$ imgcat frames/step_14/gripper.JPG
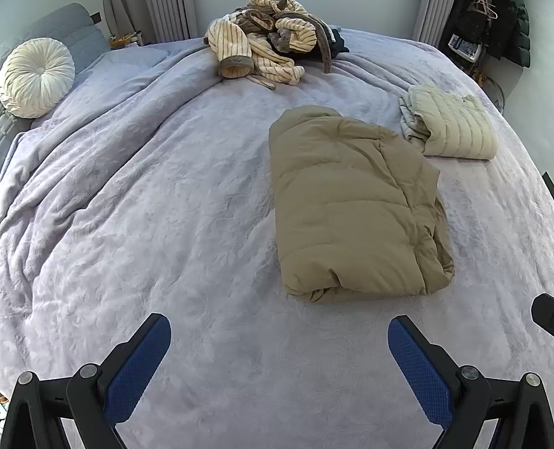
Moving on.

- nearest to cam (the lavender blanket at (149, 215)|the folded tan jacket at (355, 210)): the folded tan jacket
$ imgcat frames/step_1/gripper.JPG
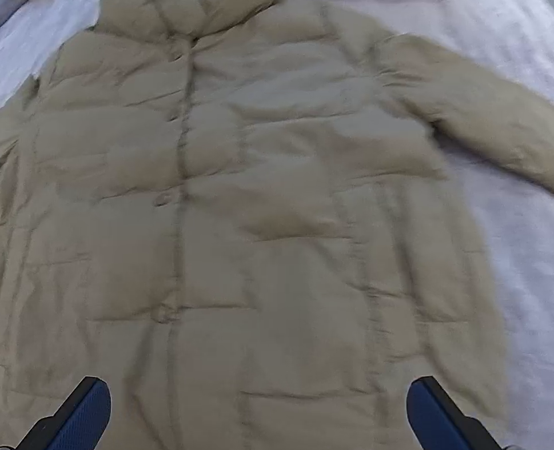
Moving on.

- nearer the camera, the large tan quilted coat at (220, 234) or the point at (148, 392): the point at (148, 392)
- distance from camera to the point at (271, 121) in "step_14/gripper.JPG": 62 cm
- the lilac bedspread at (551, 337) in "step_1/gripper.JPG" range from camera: 27 cm
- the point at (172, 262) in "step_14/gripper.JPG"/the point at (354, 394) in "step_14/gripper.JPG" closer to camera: the point at (354, 394) in "step_14/gripper.JPG"
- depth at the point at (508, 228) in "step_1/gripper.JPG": 31 cm
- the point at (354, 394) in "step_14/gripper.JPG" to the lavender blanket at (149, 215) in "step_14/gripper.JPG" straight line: 49 cm
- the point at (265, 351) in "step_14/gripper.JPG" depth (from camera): 34 cm
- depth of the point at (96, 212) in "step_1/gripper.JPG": 31 cm
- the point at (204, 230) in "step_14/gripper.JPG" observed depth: 46 cm
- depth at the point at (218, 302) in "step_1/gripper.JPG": 27 cm
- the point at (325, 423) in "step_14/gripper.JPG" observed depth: 28 cm
